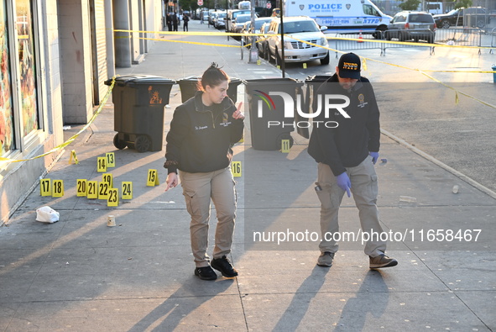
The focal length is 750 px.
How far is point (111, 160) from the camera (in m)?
10.742
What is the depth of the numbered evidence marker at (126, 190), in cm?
888.3
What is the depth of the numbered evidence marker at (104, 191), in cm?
882.0
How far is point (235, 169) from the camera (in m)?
10.156
